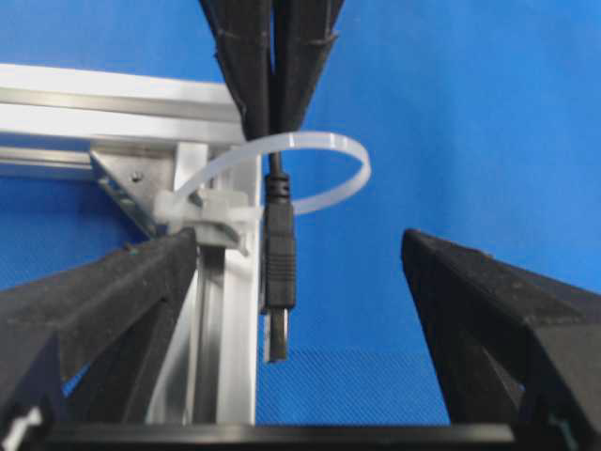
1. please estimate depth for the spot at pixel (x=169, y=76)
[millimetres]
261
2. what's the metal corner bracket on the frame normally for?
joining and bracing frame rails
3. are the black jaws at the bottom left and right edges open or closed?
They're open, with a wide gap between them.
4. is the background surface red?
no, it's blue
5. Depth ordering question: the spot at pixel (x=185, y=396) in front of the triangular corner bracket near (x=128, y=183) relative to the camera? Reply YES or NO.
YES
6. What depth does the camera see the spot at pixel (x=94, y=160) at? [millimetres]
209
